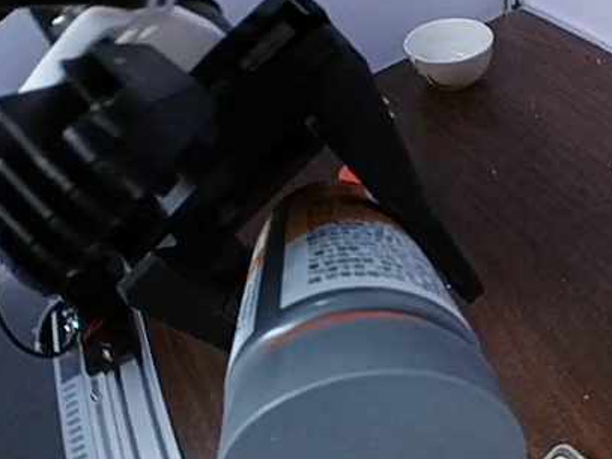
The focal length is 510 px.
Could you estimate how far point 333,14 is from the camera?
27.48 inches

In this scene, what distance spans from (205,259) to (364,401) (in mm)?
95

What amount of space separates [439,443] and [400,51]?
78.5 centimetres

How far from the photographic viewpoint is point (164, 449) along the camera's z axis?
16.96 inches

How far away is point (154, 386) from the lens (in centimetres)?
48.0

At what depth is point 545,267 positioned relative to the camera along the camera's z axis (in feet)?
1.407

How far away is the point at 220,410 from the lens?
0.443m

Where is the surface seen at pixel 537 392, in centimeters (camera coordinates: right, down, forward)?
(18.0, 12.9, 35.9)

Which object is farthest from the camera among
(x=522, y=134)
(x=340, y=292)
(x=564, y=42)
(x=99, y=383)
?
(x=564, y=42)

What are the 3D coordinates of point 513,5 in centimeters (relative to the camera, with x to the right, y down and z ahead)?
(35.3, -39.3, 77.8)

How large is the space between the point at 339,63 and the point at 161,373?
17.07 inches

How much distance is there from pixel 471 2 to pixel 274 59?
2.524 feet

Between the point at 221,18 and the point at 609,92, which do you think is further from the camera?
the point at 609,92

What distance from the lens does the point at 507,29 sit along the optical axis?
2.305ft

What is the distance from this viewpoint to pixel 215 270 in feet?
0.508

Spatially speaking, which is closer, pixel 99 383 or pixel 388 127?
pixel 388 127

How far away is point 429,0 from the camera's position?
0.739m

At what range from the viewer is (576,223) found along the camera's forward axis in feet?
1.468

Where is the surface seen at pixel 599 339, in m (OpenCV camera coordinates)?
(0.241, 0.092, 0.367)

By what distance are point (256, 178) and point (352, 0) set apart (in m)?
0.634

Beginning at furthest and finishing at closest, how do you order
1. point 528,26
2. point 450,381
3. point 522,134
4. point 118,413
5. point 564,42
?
point 528,26 → point 564,42 → point 522,134 → point 118,413 → point 450,381

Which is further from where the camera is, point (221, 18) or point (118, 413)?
point (118, 413)

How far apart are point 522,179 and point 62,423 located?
557 mm
